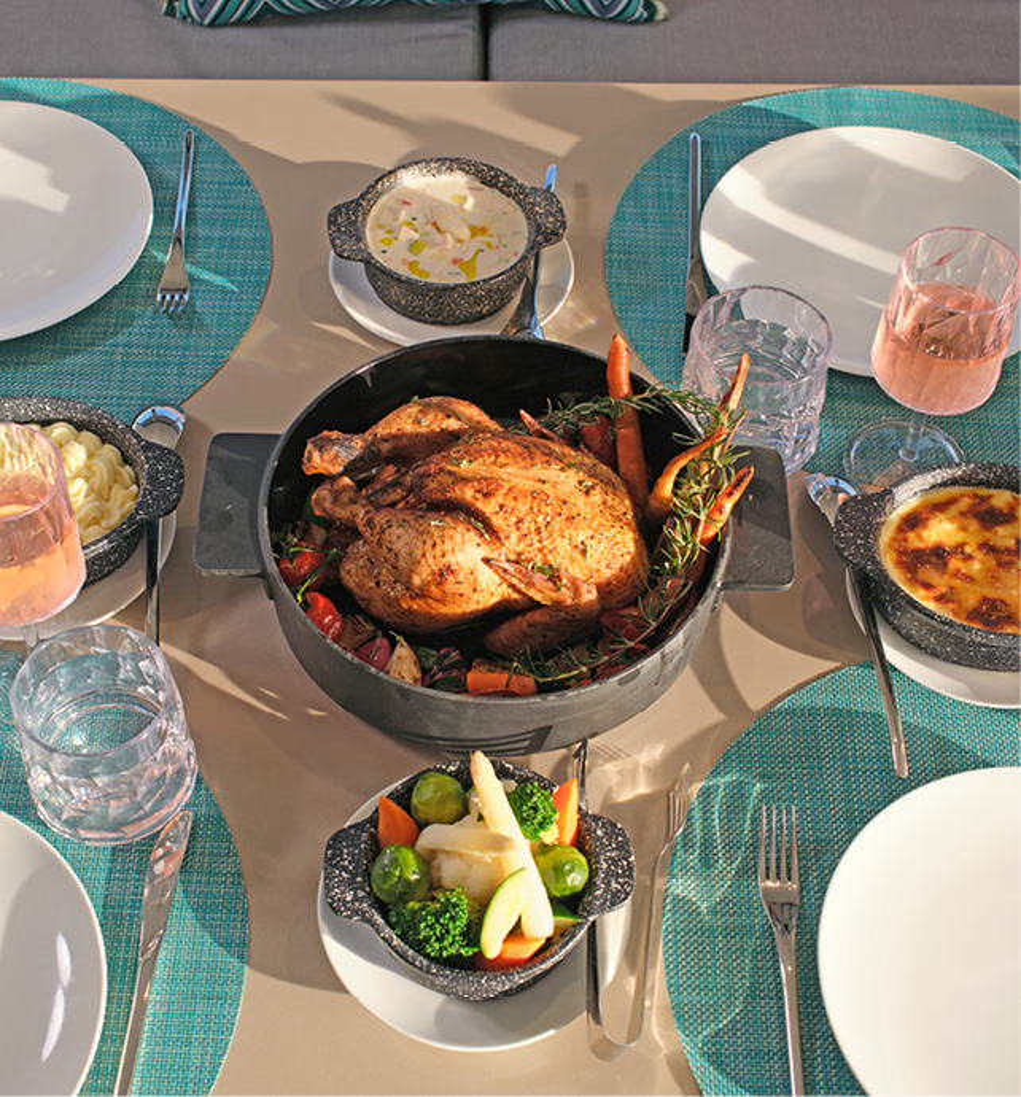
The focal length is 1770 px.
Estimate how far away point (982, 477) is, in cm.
117.5
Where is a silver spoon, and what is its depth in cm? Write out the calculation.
Location: (865, 609)
Edge pixels: (821, 472), (907, 775)
Size in pixels = √((907 - 821)² + (775 - 472)²) = 315 px
Physical size ≈ 22.0 cm
Depth = focal length · physical size / size in pixels = 1770 · 22.0 / 315 = 123.6 cm
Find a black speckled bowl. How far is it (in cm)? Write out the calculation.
Location: (469, 981)
Edge pixels: (326, 892), (632, 889)
Size in pixels = √((632 - 326)² + (892 - 889)²) = 306 px
Physical size ≈ 16.8 cm
Depth = focal length · physical size / size in pixels = 1770 · 16.8 / 306 = 97.2 cm
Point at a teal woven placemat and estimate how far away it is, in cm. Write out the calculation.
Location: (832, 813)
Edge pixels: (692, 1067), (896, 673)
Size in pixels = √((896 - 692)² + (1067 - 673)²) = 444 px
Physical size ≈ 27.3 cm
Depth = focal length · physical size / size in pixels = 1770 · 27.3 / 444 = 108.8 cm
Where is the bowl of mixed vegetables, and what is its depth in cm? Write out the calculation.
Location: (479, 875)
Edge pixels: (323, 878), (632, 872)
Size in pixels = √((632 - 323)² + (878 - 872)²) = 309 px
Physical size ≈ 16.9 cm
Depth = focal length · physical size / size in pixels = 1770 · 16.9 / 309 = 96.8 cm
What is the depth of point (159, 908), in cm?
103.8
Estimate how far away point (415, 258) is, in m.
1.350
